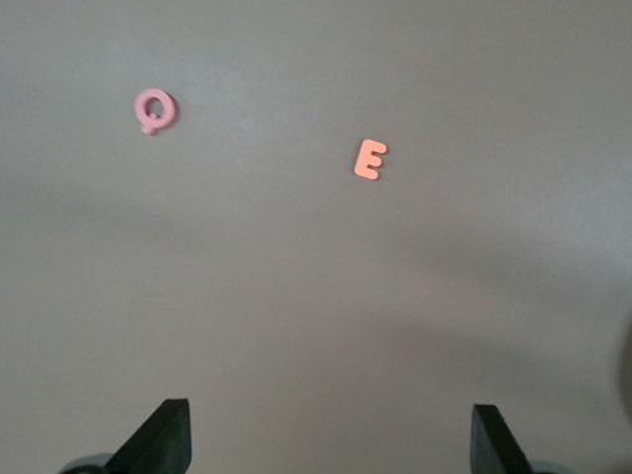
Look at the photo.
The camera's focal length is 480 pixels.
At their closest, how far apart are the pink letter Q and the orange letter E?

0.158 m

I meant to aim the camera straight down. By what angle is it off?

9°

